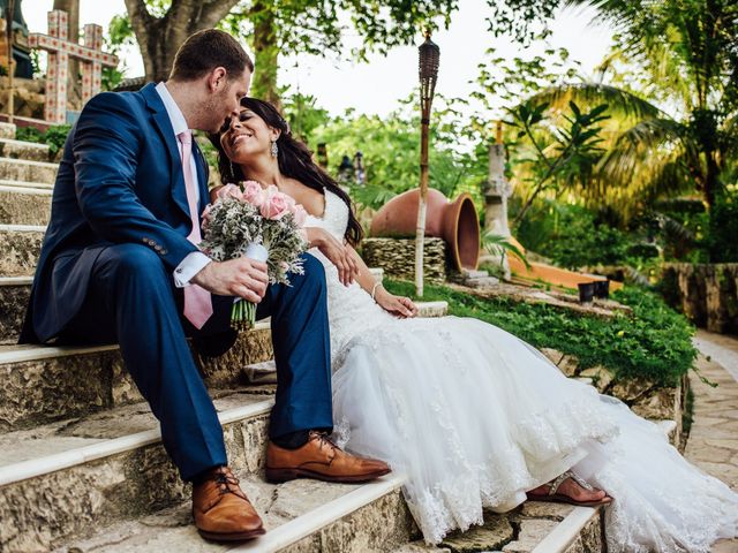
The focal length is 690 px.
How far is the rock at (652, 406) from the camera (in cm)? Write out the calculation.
Endpoints: (630, 407), (680, 404)
Real size ~ 35.1 cm
Size in pixels = sqrt((680 - 630)**2 + (407 - 404)**2) = 50 px
Depth = focal length * real size / size in pixels = 690 * 35.1 / 50 = 484.4 cm
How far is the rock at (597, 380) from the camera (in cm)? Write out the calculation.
Endpoints: (583, 369), (607, 387)
Real size ~ 22.0 cm
Size in pixels = sqrt((607 - 583)**2 + (387 - 369)**2) = 30 px
Depth = focal length * real size / size in pixels = 690 * 22.0 / 30 = 506.0 cm
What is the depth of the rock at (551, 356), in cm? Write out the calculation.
Endpoints: (540, 348), (560, 362)
Real size ~ 18.5 cm
Size in pixels = sqrt((560 - 540)**2 + (362 - 348)**2) = 24 px
Depth = focal length * real size / size in pixels = 690 * 18.5 / 24 = 531.9 cm
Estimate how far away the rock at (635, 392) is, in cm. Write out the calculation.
Endpoints: (606, 388), (656, 389)
Real size ~ 35.8 cm
Size in pixels = sqrt((656 - 606)**2 + (389 - 388)**2) = 50 px
Depth = focal length * real size / size in pixels = 690 * 35.8 / 50 = 494.0 cm
